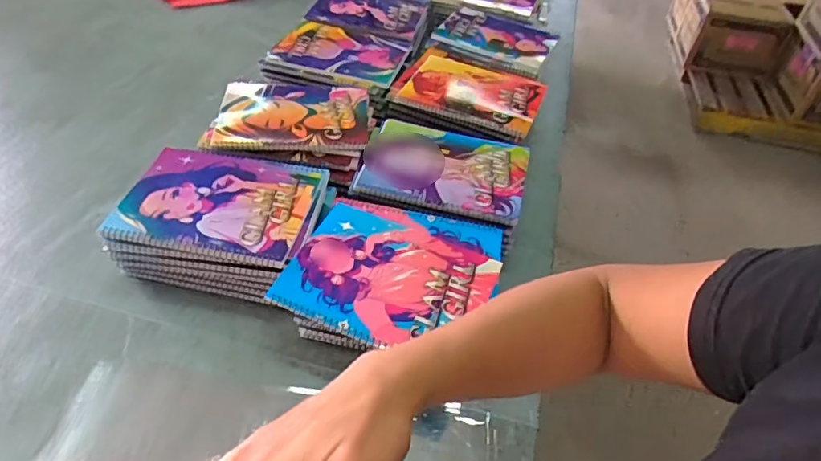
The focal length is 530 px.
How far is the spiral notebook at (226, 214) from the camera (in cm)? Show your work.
Opposite edges: (122, 198), (313, 226)
Physical span ≈ 21.4 cm
Apparent span = √((313 - 122)² + (226 - 198)²) = 193 px
Depth = focal length · physical span / apparent span = 530 · 21.4 / 193 = 58.8 cm
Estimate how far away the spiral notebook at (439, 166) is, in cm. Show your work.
Opposite edges: (362, 153), (525, 187)
Physical span ≈ 20.7 cm
Apparent span = √((525 - 362)² + (187 - 153)²) = 167 px
Depth = focal length · physical span / apparent span = 530 · 20.7 / 167 = 65.7 cm
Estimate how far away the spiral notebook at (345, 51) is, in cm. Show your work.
Opposite edges: (276, 44), (399, 71)
Physical span ≈ 20.1 cm
Apparent span = √((399 - 276)² + (71 - 44)²) = 126 px
Depth = focal length · physical span / apparent span = 530 · 20.1 / 126 = 84.5 cm
